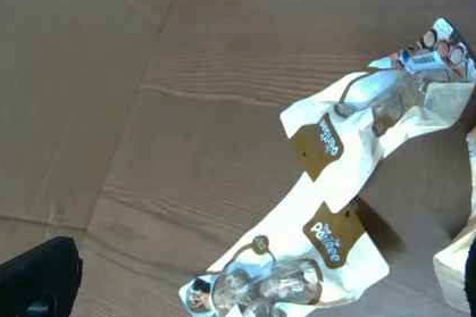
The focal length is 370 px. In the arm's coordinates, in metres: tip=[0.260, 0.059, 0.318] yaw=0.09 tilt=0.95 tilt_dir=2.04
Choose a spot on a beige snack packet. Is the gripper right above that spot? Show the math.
Beige snack packet: at (399, 100)
Where the gripper would land: (404, 277)
Gap right in the picture: about 0.024 m
Gap up in the picture: about 0.177 m
Picture right, in the arm's axes = (cos(yaw), sin(yaw)) = (cos(0.09), sin(0.09)) = (0.996, 0.090)
Picture up, in the arm's axes = (-sin(yaw), cos(yaw)) = (-0.090, 0.996)
Move = gap right * picture right + gap up * picture up = 0.024 * (0.996, 0.090) + 0.177 * (-0.090, 0.996) = (0.008, 0.178) m
New position = tip + move = (0.260, 0.059) + (0.008, 0.178) = (0.268, 0.237) m
Distance to move = sqrt(0.008^2 + 0.178^2) = 0.178 m
Lined up (within 0.02 m)? 0.178 >= 0.02, so no
